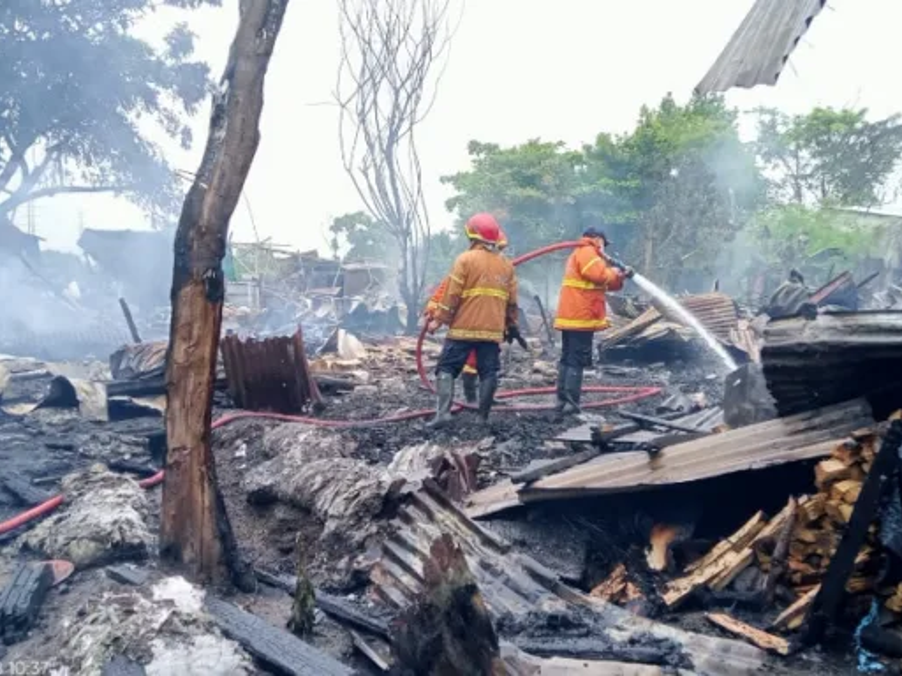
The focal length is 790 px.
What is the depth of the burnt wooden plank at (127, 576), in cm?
416.4
